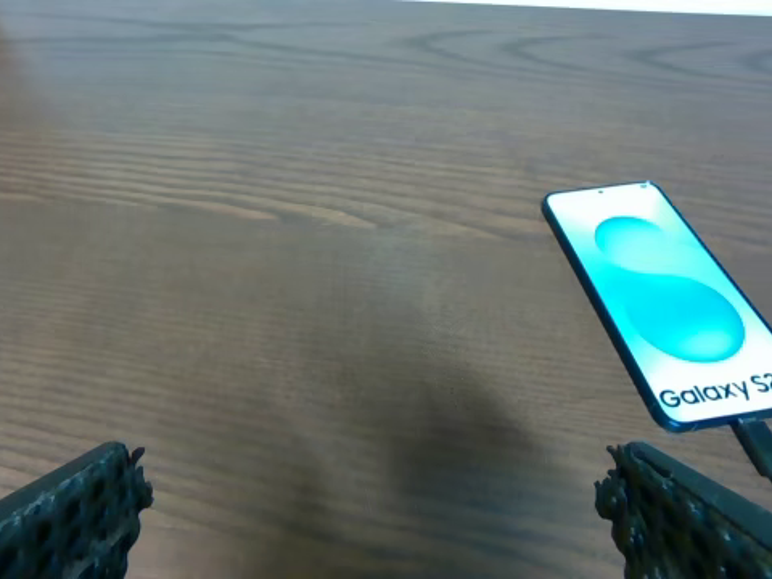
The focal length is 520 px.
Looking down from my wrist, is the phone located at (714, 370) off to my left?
no
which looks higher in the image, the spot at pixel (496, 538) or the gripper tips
the gripper tips
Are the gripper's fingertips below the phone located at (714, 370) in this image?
yes
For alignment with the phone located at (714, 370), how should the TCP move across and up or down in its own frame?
right by 16.1 centimeters and down by 6.6 centimeters
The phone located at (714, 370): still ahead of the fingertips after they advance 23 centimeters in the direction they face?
no
